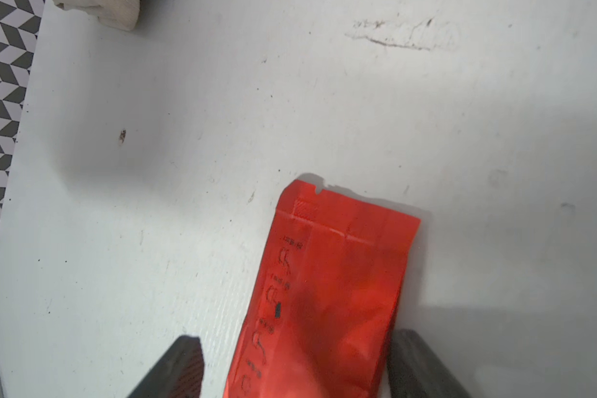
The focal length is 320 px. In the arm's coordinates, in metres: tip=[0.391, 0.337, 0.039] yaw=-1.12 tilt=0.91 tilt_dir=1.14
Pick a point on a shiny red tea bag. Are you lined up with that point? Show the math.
Shiny red tea bag: at (334, 283)
Where the gripper would land if lowered straight down: (290, 330)
Gap right in the picture ≈ 0.014 m
Gap up in the picture ≈ 0.015 m
Picture right, in the arm's axes = (cos(yaw), sin(yaw)) = (cos(-1.12), sin(-1.12)) = (0.436, -0.900)
Picture up, in the arm's axes = (-sin(yaw), cos(yaw)) = (0.900, 0.436)
Move = gap right · picture right + gap up · picture up = 0.014 · (0.436, -0.900) + 0.015 · (0.900, 0.436) = (0.020, -0.006) m
New position = tip + move = (0.391, 0.337) + (0.020, -0.006) = (0.411, 0.331) m
Distance to move = √(0.020² + (-0.006)²) = 0.021 m
Lined up (within 0.02 m)? 0.021 ≥ 0.02, so no
